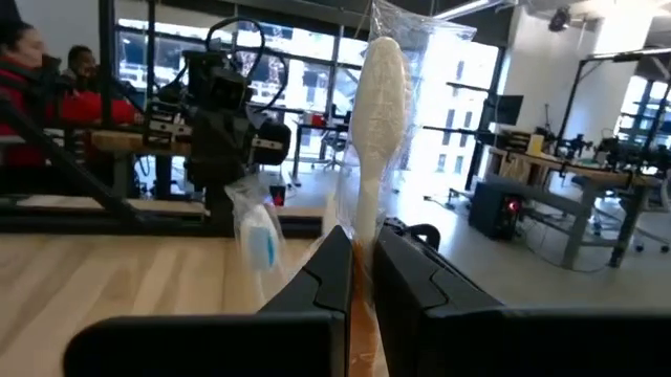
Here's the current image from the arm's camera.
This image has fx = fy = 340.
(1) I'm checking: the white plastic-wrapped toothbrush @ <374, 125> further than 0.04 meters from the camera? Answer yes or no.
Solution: Yes.
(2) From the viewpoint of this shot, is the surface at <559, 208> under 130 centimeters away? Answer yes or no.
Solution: No.
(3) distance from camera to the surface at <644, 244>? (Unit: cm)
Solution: In this image, the depth of the surface at <644, 244> is roughly 342.4 centimeters.
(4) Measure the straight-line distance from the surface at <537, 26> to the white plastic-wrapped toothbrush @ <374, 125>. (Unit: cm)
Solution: Measured point to point, the surface at <537, 26> and the white plastic-wrapped toothbrush @ <374, 125> are 568.7 centimeters apart.
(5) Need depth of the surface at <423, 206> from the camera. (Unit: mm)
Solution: In this image, the depth of the surface at <423, 206> is roughly 3756 millimeters.
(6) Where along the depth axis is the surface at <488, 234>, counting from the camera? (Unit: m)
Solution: From the lens, the surface at <488, 234> is about 3.230 meters away.
